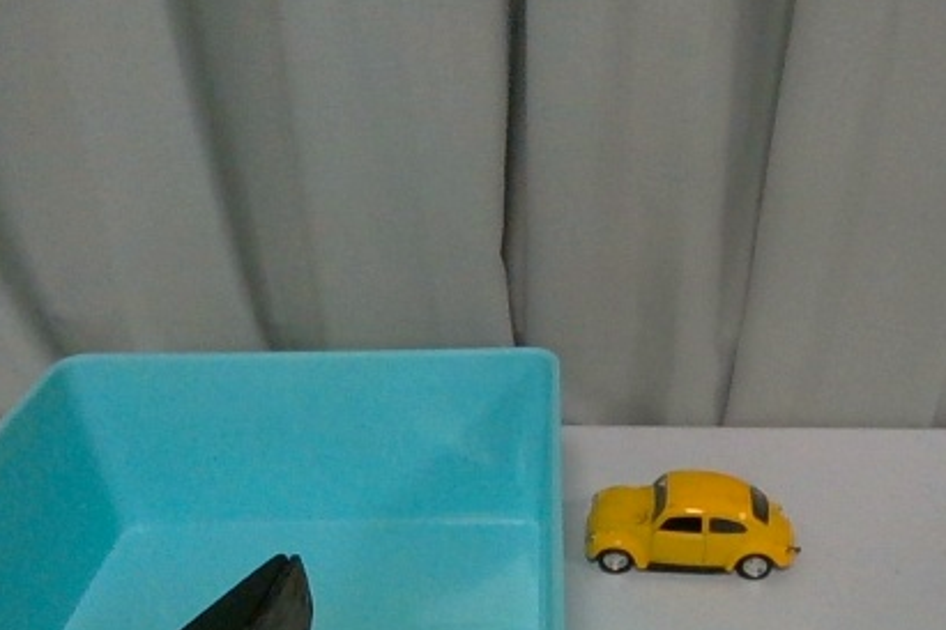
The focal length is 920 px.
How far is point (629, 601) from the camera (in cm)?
44.4
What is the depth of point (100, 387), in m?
0.440
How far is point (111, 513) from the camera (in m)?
0.466
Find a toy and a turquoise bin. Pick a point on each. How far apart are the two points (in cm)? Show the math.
Toy: pixel (703, 518), depth ≈ 44.3 cm
Turquoise bin: pixel (146, 481), depth ≈ 47.2 cm
Gap across the image ≈ 28.3 cm
Depth gap = 47.2 − 44.3 = 2.9 cm
Distance = √(gap across the image² + depth gap²) = √(28.3² + 2.9²) = 28.4 cm
